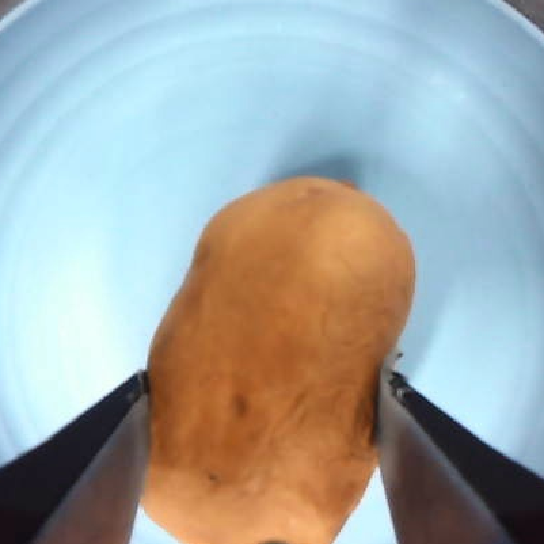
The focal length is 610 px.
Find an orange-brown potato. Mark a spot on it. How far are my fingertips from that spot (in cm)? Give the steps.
Where the fingertips would meet: pixel (263, 387), depth ≈ 13.4 cm
Orange-brown potato: pixel (282, 324), depth ≈ 11.9 cm
Ahead = object depth − fingertip depth = 11.9 − 13.4 = -1.5 cm
Right of the fingertips ≈ 0.4 cm
Down from the fingertips ≈ -1.5 cm
Distance = √(ahead² + right² + down²) = √((-1.5)² + 0.4² + (-1.5)²) = 2.2 cm
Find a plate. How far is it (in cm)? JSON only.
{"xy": [179, 78], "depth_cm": 16.2}
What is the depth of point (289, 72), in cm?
16.2
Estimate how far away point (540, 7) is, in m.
0.165
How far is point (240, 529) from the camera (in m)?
0.121
